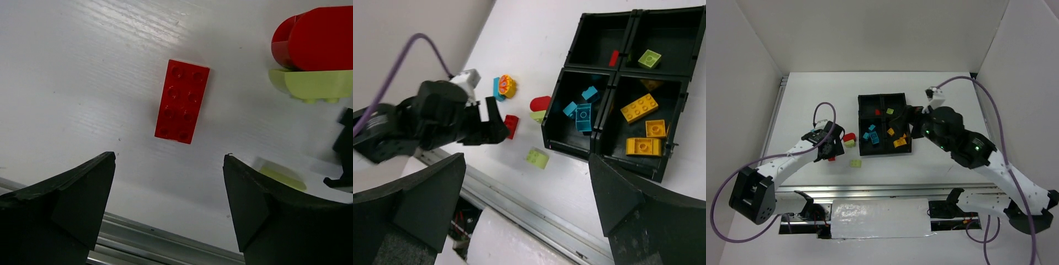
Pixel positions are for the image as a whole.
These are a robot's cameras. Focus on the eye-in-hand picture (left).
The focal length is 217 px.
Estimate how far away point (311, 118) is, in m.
0.19
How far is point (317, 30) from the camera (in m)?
0.14
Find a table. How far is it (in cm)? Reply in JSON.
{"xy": [83, 66], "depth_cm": 18.2}
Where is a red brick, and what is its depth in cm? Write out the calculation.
Location: (182, 101)
Endpoints: (173, 139), (189, 63)
Size in the image = √((189 - 173)² + (139 - 63)²) = 78 px
True size ≈ 6.1 cm
Distance = focal length · true size / size in the image = 217 · 6.1 / 78 = 17.0 cm
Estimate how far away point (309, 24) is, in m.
0.14
